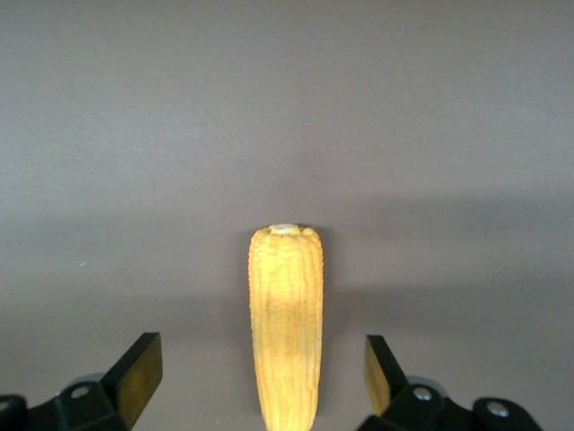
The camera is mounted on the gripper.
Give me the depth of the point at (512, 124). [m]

Looking through the camera, the point at (512, 124) is about 0.237 metres away.

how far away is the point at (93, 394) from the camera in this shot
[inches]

The distance between the lens and the point at (93, 394) is 4.0 inches.

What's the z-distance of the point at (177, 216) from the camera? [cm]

The point at (177, 216) is at a depth of 26.9 centimetres.

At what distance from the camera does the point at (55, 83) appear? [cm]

The depth of the point at (55, 83) is 26.5 centimetres.

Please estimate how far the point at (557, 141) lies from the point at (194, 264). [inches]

The 3D distance between the point at (557, 141) and the point at (194, 264) comes to 10.9 inches.

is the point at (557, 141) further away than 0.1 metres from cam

Yes.

